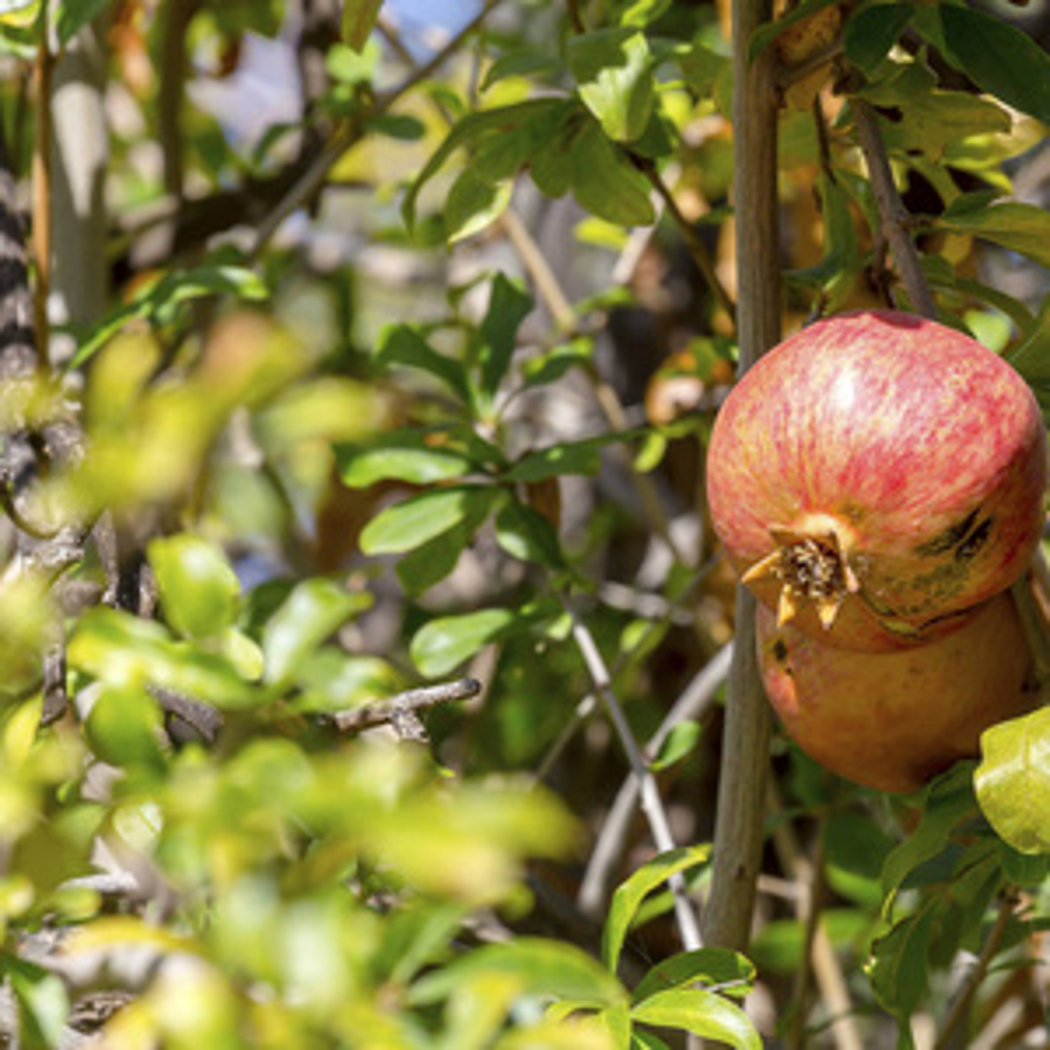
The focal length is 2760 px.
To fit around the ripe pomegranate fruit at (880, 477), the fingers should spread 8.0 cm.
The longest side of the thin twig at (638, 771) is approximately 11.2 cm.
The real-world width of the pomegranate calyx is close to 2.6 cm.
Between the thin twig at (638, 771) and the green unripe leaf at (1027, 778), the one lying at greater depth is the thin twig.
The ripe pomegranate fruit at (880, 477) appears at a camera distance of 64.4 cm.
